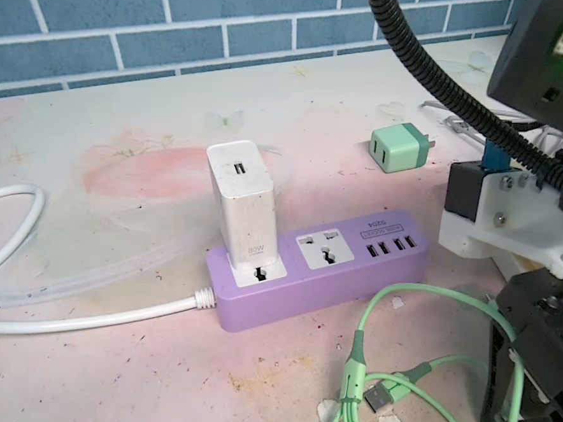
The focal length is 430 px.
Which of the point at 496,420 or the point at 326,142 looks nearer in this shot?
the point at 496,420

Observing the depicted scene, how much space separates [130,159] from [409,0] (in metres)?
0.45

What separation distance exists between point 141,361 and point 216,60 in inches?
16.49

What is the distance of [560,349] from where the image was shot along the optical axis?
148 millimetres

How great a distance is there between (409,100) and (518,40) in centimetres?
44.2

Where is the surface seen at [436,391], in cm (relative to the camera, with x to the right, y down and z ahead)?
(9.7, 10.6, 24.3)

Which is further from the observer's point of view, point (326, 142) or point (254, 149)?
point (326, 142)

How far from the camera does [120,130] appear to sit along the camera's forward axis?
469 millimetres

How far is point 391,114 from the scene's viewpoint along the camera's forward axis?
0.51m

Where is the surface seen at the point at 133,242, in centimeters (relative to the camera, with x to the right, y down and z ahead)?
(-11.0, 2.6, 34.8)

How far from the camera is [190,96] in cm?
52.7

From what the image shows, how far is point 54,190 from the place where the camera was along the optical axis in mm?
397

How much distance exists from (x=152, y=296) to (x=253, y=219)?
0.10m

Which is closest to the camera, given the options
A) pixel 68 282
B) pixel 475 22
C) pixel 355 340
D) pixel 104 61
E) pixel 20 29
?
pixel 355 340

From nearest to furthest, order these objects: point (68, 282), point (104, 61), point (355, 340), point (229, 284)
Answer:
1. point (355, 340)
2. point (229, 284)
3. point (68, 282)
4. point (104, 61)

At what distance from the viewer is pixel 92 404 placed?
248mm

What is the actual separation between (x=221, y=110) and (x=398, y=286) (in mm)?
288

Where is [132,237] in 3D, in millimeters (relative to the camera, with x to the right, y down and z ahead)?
(-112, 22, 351)

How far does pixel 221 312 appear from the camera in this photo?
0.28 meters

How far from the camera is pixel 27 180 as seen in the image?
0.41 metres

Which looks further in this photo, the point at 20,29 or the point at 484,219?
the point at 20,29

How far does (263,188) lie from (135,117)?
0.28 m

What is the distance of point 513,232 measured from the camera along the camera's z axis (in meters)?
0.19
